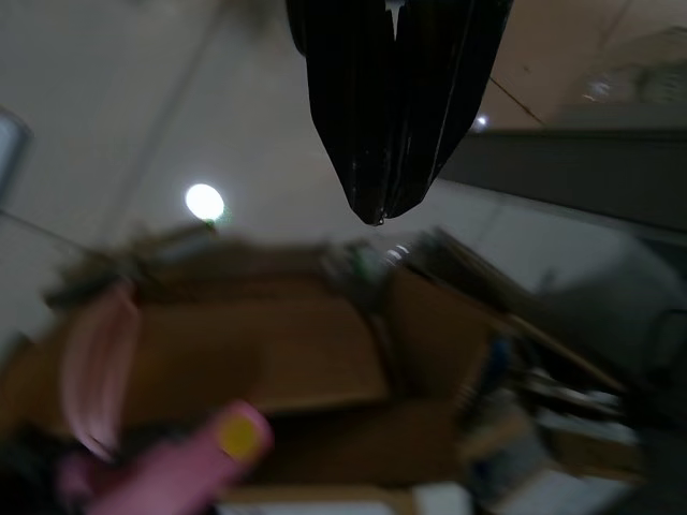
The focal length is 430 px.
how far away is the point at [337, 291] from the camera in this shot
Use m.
Around 0.816 m.

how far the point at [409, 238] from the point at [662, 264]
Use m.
Around 0.593 m.

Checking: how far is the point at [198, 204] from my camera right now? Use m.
Around 0.674 m.

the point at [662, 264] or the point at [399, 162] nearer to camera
The point at [399, 162].

